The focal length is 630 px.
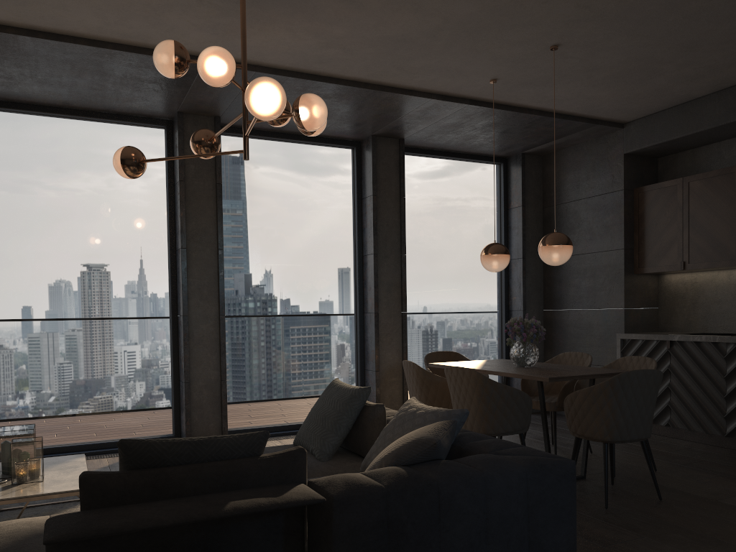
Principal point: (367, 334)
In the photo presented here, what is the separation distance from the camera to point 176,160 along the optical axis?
5716 millimetres

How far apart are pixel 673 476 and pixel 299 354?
357cm

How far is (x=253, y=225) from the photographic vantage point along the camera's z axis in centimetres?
623

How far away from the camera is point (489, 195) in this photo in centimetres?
745

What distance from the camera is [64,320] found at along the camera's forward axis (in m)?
5.52

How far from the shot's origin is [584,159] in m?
6.84

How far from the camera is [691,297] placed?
6.28m

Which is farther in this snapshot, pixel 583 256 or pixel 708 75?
pixel 583 256

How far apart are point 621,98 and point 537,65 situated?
1250 mm

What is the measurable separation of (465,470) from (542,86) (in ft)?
13.1

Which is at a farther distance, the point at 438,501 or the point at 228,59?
the point at 228,59

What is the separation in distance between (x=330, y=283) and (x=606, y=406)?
3466 millimetres

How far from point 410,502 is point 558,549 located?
2.36ft

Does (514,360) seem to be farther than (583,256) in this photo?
No

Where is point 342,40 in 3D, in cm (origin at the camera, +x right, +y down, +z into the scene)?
(-17, -200, 432)

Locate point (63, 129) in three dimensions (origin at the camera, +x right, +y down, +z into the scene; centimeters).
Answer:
(-263, -177, 548)

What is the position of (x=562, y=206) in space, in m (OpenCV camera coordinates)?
(2.20, -1.44, 7.17)

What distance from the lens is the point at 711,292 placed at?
6086 mm

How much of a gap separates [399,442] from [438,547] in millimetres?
480

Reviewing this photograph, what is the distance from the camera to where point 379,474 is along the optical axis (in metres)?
2.37

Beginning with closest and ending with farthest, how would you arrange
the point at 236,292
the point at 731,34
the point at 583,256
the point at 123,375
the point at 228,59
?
1. the point at 228,59
2. the point at 731,34
3. the point at 123,375
4. the point at 236,292
5. the point at 583,256

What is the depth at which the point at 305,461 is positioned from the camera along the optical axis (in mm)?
2381

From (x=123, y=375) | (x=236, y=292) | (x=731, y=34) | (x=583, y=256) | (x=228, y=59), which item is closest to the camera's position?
(x=228, y=59)
